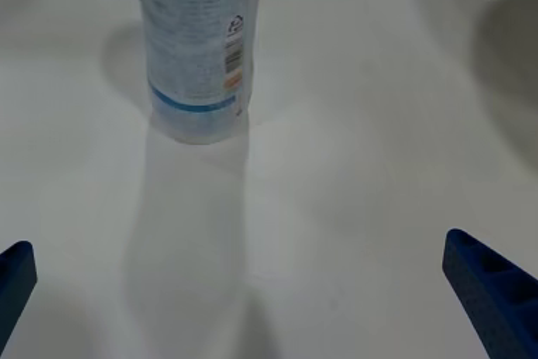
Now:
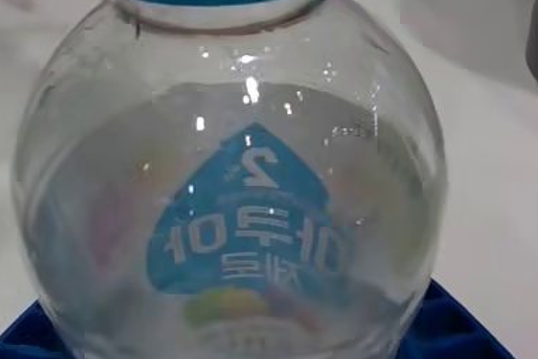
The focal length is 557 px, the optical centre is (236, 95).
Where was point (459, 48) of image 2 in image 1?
out of view
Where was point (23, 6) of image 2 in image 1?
out of view
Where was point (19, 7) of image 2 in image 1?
out of view
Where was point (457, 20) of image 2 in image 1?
out of view
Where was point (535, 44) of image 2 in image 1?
out of view
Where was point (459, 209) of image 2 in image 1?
out of view
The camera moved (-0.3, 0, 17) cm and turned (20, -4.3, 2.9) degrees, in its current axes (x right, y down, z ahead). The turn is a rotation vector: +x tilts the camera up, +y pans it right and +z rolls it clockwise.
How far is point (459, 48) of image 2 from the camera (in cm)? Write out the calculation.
Match in image 1: out of view, so can't triangulate
Estimated depth ≈ 39.9 cm
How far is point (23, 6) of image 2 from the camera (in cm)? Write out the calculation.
Match in image 1: out of view, so can't triangulate
Estimated depth ≈ 49.1 cm
